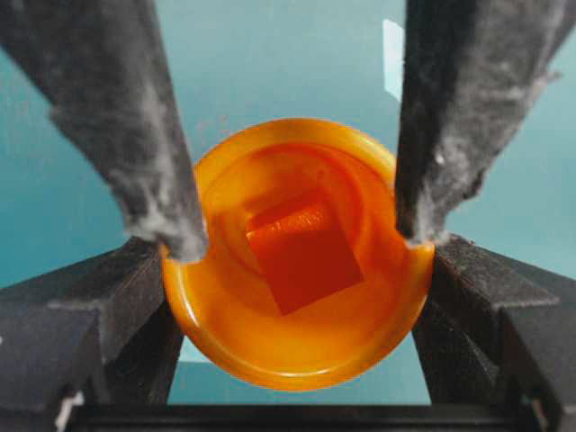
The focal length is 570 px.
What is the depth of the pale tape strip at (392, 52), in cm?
27.3
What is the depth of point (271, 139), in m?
0.108
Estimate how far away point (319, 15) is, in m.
0.265
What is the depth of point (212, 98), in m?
0.263
